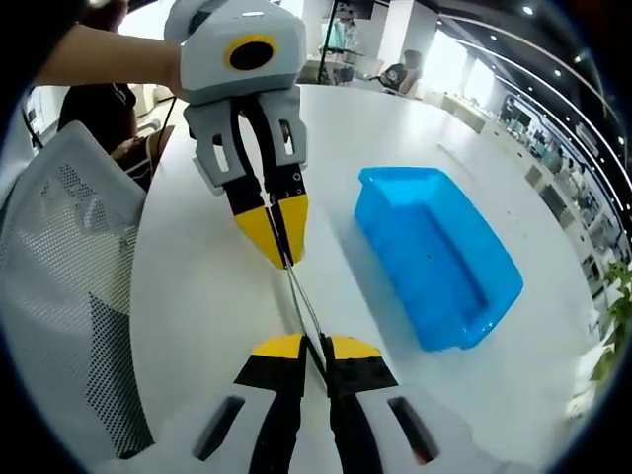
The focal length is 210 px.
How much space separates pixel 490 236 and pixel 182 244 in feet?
0.998

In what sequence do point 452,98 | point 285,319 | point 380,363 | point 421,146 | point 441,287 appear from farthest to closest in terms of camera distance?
point 452,98 → point 421,146 → point 285,319 → point 441,287 → point 380,363

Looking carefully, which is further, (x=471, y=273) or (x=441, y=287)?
(x=471, y=273)

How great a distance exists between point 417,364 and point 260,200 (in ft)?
0.547

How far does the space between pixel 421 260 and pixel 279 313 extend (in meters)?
0.108

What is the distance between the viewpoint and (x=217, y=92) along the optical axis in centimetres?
9.0

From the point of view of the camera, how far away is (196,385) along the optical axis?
10.1 centimetres

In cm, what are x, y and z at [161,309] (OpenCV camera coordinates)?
(-12.5, 5.4, 12.8)

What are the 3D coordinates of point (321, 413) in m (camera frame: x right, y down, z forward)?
(0.003, 0.114, 0.104)

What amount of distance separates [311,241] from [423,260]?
0.097 metres

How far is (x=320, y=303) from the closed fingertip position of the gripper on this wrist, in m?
0.032

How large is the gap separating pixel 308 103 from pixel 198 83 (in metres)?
0.441

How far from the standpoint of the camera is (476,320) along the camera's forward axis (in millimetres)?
141

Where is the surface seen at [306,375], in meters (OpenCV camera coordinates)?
(-0.007, 0.091, 0.121)

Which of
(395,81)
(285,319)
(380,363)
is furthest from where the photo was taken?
(395,81)

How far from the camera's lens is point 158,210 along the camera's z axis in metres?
0.184

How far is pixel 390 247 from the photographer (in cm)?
16.4

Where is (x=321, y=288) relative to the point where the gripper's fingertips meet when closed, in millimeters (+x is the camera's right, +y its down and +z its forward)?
(-1, -25, 36)

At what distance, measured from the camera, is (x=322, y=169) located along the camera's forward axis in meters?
0.257

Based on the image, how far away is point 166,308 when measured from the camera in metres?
0.129

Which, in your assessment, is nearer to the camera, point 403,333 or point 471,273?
point 403,333

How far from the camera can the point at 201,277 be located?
15.1cm

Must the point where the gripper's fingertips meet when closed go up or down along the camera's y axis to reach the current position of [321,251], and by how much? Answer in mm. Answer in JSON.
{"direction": "up", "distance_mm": 54}

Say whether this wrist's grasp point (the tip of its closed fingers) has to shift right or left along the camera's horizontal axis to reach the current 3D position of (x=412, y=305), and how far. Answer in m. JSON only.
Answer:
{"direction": "right", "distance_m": 0.071}

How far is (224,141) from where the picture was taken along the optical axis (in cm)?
11.1

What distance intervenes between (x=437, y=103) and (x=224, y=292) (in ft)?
11.111

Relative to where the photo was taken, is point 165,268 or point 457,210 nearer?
point 165,268
